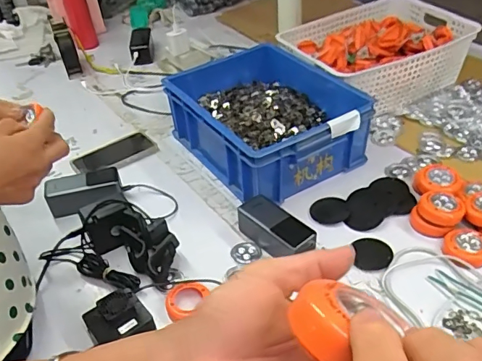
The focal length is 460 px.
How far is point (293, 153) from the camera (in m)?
0.828
